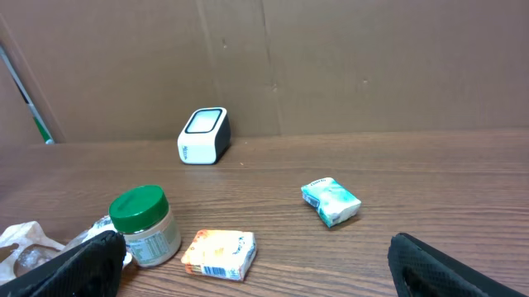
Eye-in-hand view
**Question:** Quick one: left or right to line the gripper up with the pale green pouch seen at [335, 203]?
**Answer:** right

**Question:** In this wrist-camera shot, is the pale green pouch seen at [335, 203] to the right or the left of the green-lidded jar seen at [140, 213]?
**Answer:** right

**Question:** Would the fingertips move past the green-lidded jar seen at [140, 213] with the gripper advancing 5.4 inches?
**Answer:** no

